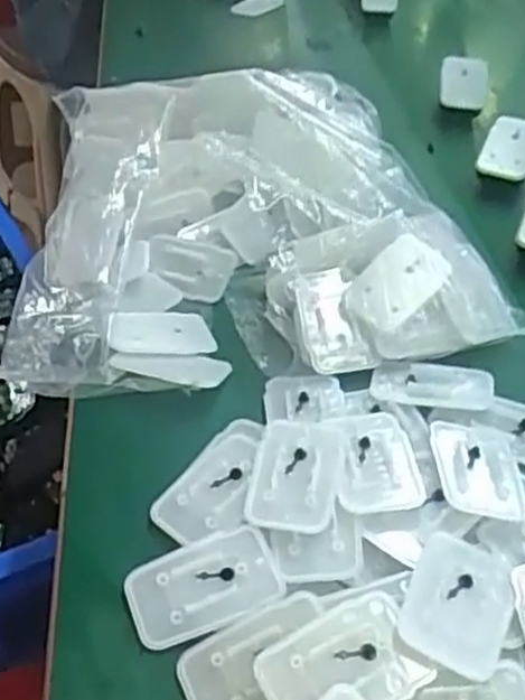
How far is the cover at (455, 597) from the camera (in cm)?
35.1
